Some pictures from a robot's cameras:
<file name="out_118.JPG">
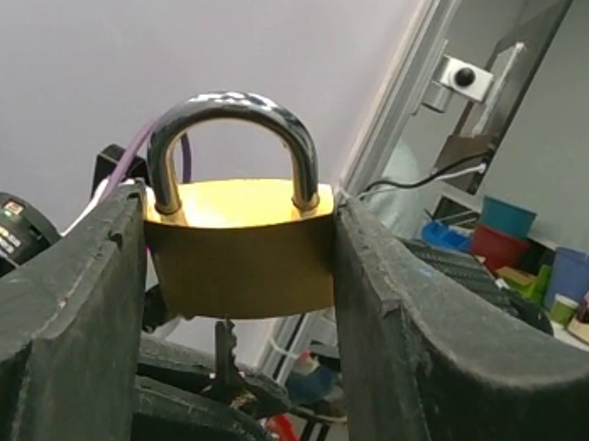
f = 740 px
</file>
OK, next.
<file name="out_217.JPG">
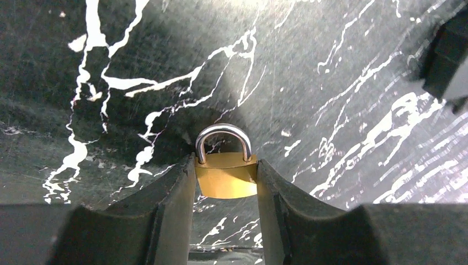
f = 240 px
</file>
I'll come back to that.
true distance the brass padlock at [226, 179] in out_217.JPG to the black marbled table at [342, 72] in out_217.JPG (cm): 9.5
